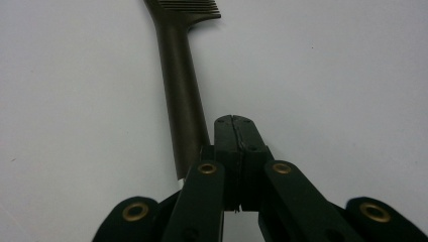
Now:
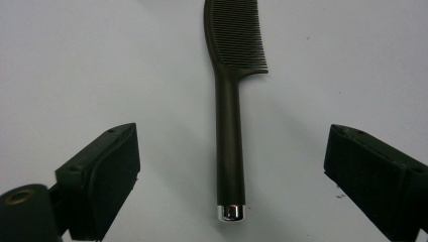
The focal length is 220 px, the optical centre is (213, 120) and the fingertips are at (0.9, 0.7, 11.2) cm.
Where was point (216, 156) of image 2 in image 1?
[168, 119]
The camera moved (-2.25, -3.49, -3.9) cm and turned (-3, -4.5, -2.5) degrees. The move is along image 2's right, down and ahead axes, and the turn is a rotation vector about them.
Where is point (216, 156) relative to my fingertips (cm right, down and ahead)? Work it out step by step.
Same point in image 1: (168, 119)
Lens distortion: small
Without the rotation = (168, 119) rotated by (3, 4.5, 2.5) degrees = (186, 106)
Disparity in y = 106 − 156 = -50 px
Pixels from centre = 106 − 120 = -14 px
Depth = (focal length × move down − pixels from centre × move ahead) / disparity = (220 × (-3.49) − (-14) × (-3.9)) / (-50) = (-767.8 − 54.6) / (-50) = -822.4 / (-50) = 16.4 cm
Right of the camera = (x − centre x) × depth / focal length = (216 − 213) × 16.4 / 220 = 0.2 cm
Down from the camera = (y − centre y) × depth / focal length = (156 − 120) × 16.4 / 220 = 2.7 cm
From the fingertips = (right, down, depth) − fingertips = (0.2, 2.7, 16.4) − (0.9, 0.7, 11.2) = (-0.7, 2.0, 5.2) cm
If I closed now, would that point be between the fingertips? no
